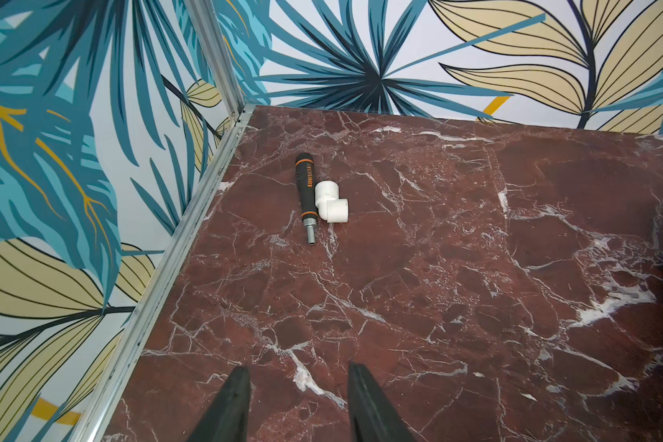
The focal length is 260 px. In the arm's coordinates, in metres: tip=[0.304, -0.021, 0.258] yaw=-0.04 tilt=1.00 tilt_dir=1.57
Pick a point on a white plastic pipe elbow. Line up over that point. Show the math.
White plastic pipe elbow: pixel (331, 205)
Where the gripper would land: (312, 386)
Gap right in the picture: about 0.036 m
Gap up in the picture: about 0.220 m
Picture right, in the arm's axes = (cos(yaw), sin(yaw)) = (cos(-0.04), sin(-0.04)) = (0.999, -0.040)
Picture up, in the arm's axes = (-sin(yaw), cos(yaw)) = (0.040, 0.999)
Move = gap right * picture right + gap up * picture up = 0.036 * (0.999, -0.040) + 0.220 * (0.040, 0.999) = (0.045, 0.218) m
Goal = tip + move = (0.304, -0.021) + (0.045, 0.218) = (0.349, 0.197) m
Distance to move = sqrt(0.045^2 + 0.218^2) = 0.223 m
Already lined up (within 0.02 m)? 0.223 >= 0.02, so no
